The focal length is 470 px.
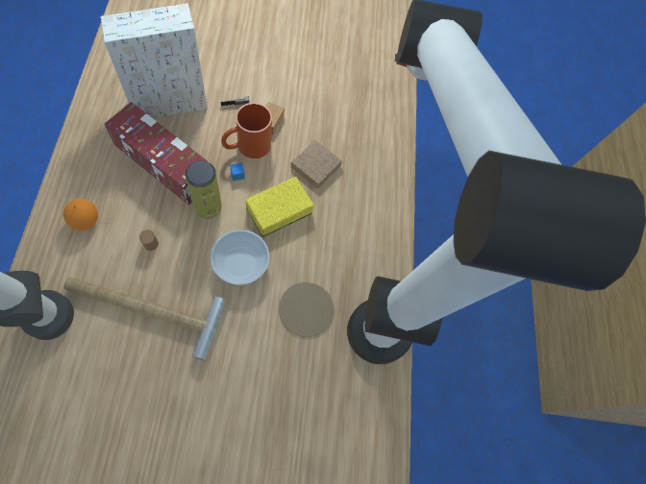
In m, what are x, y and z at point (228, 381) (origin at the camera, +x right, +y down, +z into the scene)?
(-0.163, 0.241, 0.801)

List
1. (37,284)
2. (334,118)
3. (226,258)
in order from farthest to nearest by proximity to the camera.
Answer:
(334,118) > (226,258) > (37,284)

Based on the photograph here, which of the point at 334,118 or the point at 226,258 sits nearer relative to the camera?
the point at 226,258

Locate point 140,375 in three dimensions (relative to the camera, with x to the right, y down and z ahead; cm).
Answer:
(-31.2, 23.0, 78.6)

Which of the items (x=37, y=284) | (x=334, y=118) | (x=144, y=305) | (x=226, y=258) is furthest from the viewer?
(x=334, y=118)

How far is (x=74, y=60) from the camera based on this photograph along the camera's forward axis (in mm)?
2014

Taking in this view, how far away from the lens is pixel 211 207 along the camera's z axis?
0.87m

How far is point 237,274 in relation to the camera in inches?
34.33

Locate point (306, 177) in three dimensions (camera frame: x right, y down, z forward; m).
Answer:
(-0.035, -0.132, 0.961)

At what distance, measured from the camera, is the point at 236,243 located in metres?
0.89

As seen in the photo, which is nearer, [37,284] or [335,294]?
[37,284]

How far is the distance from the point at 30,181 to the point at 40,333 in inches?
50.36

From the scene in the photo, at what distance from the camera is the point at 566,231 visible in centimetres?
32.0

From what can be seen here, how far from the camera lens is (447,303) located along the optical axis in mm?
506

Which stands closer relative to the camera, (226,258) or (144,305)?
(144,305)

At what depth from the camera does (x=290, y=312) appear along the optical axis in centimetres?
85.7

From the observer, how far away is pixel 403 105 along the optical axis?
107.3 centimetres

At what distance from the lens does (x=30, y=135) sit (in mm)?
1846

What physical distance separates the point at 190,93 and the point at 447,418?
132.1 centimetres

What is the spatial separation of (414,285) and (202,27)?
874mm

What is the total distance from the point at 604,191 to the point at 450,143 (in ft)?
5.97

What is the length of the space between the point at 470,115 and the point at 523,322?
152.9cm

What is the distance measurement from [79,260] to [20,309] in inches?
7.82
